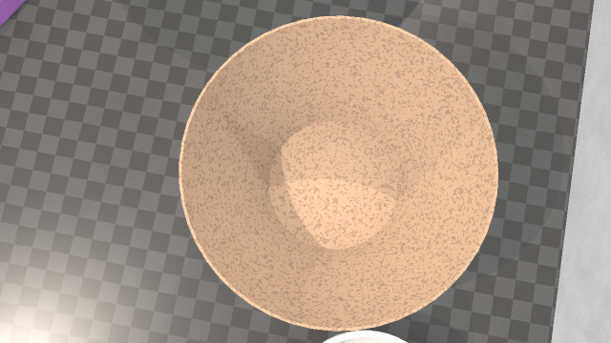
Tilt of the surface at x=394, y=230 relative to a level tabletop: 58°
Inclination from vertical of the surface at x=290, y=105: 31°
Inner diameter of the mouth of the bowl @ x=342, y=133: 184 millimeters
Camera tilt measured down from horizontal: 82°
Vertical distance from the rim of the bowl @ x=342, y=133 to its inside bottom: 81 millimeters
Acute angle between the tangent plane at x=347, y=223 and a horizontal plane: 0°
